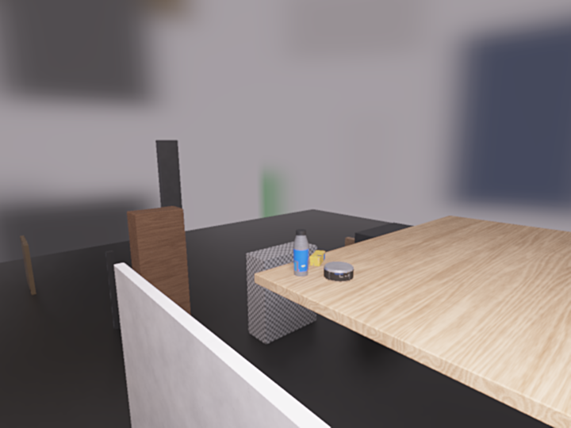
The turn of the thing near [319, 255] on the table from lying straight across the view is 70 deg.
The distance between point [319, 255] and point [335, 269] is 15.0 cm.
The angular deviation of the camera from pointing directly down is 79 deg.
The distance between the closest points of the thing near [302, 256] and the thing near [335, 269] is 4.6 cm.
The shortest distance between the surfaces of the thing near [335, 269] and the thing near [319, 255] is 6.2 cm.
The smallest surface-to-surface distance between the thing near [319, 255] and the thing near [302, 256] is 5.9 cm.
